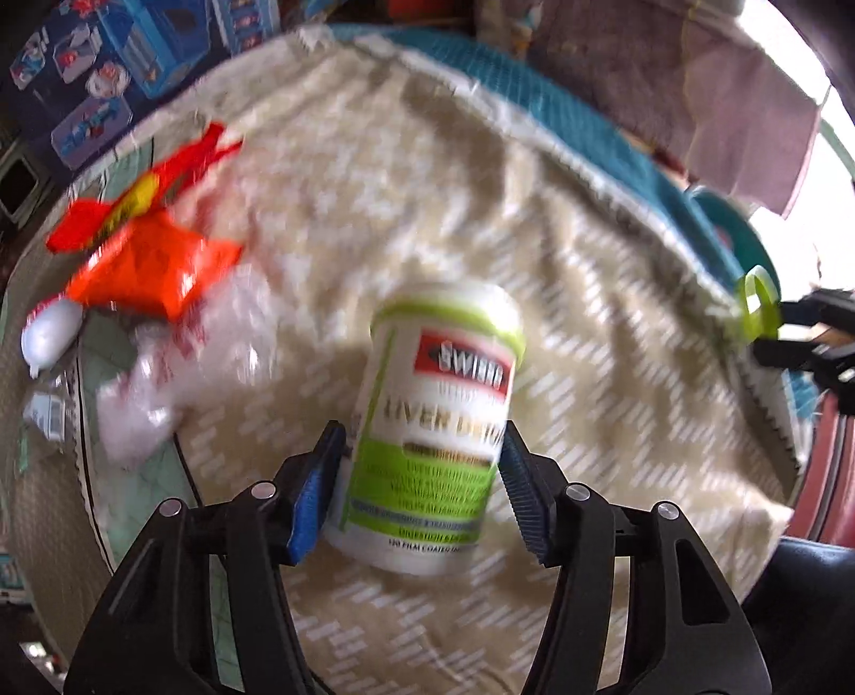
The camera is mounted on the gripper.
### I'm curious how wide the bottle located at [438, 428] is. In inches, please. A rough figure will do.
Approximately 2in

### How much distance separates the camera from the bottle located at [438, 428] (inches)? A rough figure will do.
Approximately 3in

